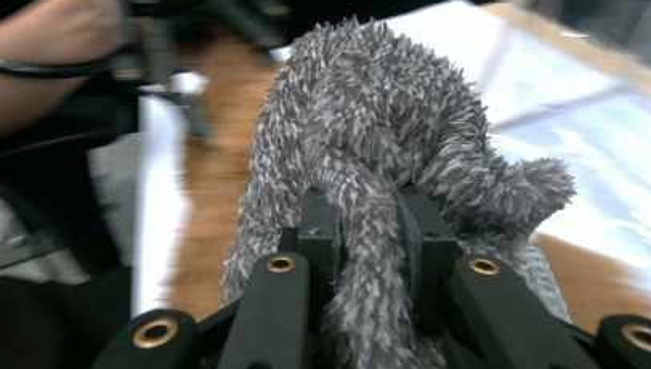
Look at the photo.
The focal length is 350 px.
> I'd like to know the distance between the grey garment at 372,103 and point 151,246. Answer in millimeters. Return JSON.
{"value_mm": 261}
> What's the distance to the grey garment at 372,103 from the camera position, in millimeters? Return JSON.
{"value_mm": 97}
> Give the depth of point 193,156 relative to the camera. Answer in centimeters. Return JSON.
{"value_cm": 21.0}
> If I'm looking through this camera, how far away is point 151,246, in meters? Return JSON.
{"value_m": 0.291}
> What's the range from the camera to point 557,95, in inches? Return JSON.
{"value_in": 14.5}
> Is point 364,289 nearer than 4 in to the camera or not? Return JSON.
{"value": true}
